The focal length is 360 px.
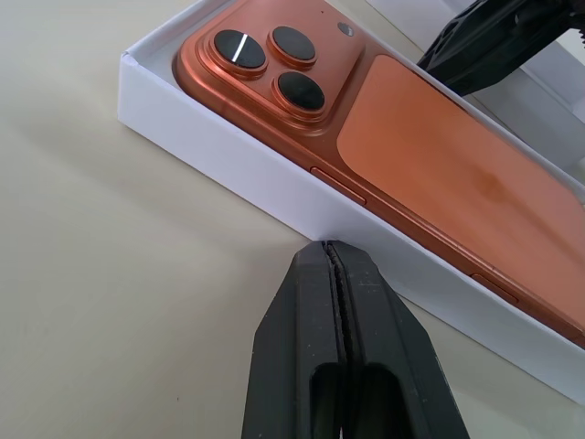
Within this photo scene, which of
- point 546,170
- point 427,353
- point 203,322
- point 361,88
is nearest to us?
point 427,353

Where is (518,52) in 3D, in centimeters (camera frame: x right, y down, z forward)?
(9.4, -7.1, 14.8)

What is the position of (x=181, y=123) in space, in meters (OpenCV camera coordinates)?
(-0.027, -0.024, 0.086)

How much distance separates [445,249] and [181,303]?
2.59 inches

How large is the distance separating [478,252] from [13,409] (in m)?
0.105

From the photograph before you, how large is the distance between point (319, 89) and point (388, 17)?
16.8cm

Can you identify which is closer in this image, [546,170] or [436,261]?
[436,261]

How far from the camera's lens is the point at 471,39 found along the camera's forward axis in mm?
147

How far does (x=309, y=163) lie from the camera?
8.6 cm

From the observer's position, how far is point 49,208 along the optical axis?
0.261 feet

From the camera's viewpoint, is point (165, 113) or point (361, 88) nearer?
point (165, 113)

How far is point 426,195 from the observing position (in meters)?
0.096

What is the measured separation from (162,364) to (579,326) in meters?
0.108

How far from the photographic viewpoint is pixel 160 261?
0.275 ft

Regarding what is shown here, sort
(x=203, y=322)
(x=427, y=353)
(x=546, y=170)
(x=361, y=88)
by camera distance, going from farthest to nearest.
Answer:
(x=546, y=170)
(x=361, y=88)
(x=203, y=322)
(x=427, y=353)

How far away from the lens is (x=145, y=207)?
8.9 centimetres

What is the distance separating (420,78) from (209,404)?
0.131m

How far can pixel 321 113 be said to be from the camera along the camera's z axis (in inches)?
3.57

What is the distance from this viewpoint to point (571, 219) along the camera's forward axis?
13.5cm

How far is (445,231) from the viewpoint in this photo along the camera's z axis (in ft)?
0.300

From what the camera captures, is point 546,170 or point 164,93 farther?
point 546,170

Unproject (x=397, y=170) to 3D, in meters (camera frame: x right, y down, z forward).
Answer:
(0.028, -0.014, 0.095)
